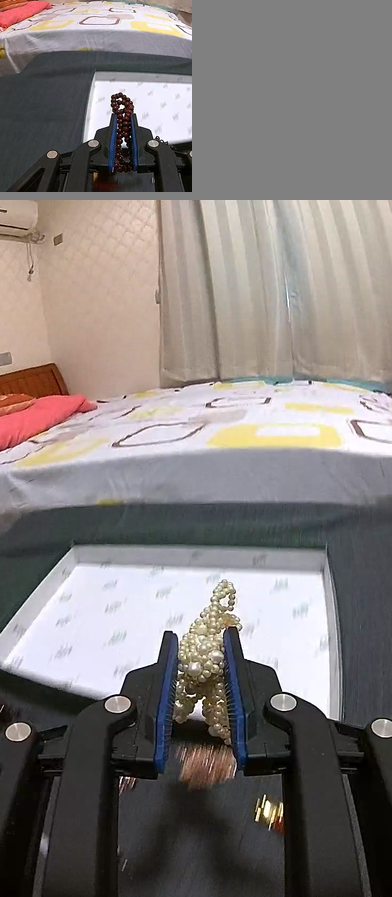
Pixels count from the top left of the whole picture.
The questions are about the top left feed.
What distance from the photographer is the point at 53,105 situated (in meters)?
0.314

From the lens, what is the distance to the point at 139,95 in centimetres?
32.1

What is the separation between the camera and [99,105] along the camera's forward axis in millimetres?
306

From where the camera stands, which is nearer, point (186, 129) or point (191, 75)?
point (186, 129)

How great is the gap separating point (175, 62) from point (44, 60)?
1.742 ft

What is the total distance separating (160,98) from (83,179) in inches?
11.98

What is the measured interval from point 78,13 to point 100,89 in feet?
2.683

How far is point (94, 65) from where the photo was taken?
0.449 meters

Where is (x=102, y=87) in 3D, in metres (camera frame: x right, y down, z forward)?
(0.018, -0.023, 0.350)

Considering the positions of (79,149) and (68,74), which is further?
(68,74)

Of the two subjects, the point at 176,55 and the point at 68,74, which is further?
the point at 176,55

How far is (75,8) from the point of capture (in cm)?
111.1

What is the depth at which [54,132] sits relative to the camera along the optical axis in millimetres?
261

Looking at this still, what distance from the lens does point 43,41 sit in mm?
582

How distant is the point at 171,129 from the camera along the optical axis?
0.241 m

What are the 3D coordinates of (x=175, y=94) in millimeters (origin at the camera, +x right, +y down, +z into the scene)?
(211, 0, 310)

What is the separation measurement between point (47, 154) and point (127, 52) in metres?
0.532

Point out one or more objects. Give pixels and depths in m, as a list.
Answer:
- white tray (189, 104): 0.283 m
